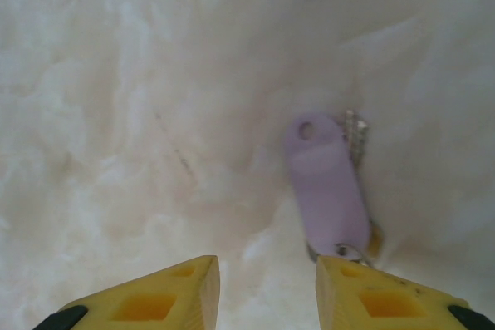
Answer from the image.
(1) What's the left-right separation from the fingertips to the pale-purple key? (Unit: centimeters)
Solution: right 2 centimetres
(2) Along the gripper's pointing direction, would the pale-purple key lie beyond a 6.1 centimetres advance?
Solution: nope
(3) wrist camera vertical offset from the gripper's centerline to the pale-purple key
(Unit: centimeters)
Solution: up 2 centimetres
